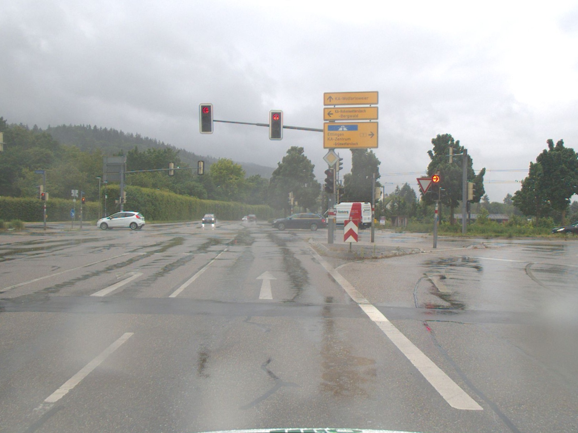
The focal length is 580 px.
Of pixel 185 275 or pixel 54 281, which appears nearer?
pixel 54 281

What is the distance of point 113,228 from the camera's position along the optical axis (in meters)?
49.0

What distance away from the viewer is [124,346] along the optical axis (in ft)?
21.5

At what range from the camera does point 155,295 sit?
10.3 m

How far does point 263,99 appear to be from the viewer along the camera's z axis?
2769 cm

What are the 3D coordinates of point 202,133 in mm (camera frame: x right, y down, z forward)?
(-4105, -3768, 27771)

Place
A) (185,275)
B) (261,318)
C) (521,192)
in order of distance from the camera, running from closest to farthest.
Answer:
(261,318) < (185,275) < (521,192)

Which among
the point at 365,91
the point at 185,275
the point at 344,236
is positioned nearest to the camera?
the point at 185,275

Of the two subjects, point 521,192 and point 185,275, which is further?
point 521,192

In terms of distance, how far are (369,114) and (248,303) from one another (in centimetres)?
1947

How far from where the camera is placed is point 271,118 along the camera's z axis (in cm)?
2775

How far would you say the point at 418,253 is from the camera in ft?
78.5

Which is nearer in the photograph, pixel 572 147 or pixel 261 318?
pixel 261 318

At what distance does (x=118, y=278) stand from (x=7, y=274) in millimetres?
3063

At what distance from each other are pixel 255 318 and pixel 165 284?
397 cm

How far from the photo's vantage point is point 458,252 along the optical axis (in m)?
25.2

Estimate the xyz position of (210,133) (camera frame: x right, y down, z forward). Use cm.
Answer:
(-373, -379, 2779)

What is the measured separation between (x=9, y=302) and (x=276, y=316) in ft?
14.3

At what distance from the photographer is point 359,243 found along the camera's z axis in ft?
68.3

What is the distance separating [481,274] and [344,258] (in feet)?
19.1

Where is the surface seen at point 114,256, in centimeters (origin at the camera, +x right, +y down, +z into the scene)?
(-563, 123, 1882)

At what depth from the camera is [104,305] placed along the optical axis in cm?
920

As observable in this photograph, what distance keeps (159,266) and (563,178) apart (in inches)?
1995
